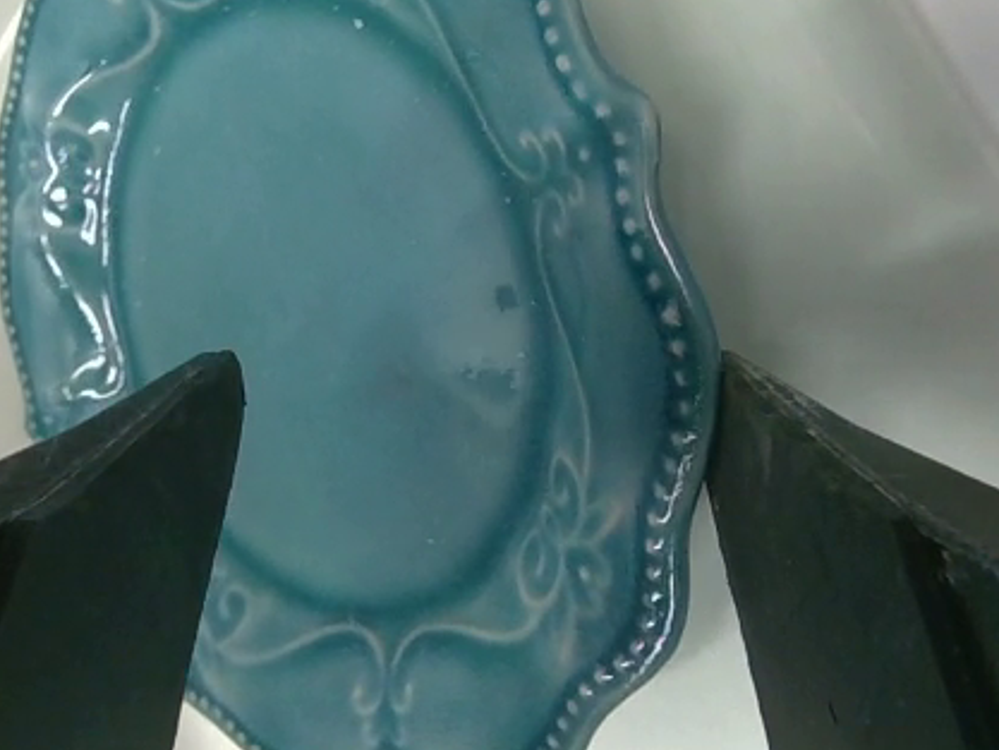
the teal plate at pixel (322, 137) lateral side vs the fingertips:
Left.
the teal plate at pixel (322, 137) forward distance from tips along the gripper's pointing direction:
63 millimetres.
